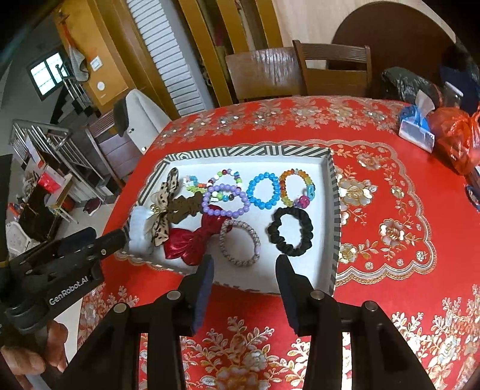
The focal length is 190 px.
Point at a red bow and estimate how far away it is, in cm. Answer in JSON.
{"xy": [185, 244], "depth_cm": 24.2}
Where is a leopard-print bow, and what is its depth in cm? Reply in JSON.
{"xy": [162, 198], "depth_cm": 29.7}
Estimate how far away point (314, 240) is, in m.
0.23
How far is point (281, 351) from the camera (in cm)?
16.2
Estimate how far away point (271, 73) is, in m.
0.71
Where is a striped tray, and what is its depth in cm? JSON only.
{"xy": [250, 160], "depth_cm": 32.8}
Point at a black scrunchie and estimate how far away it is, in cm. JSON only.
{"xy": [300, 214], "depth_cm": 23.8}
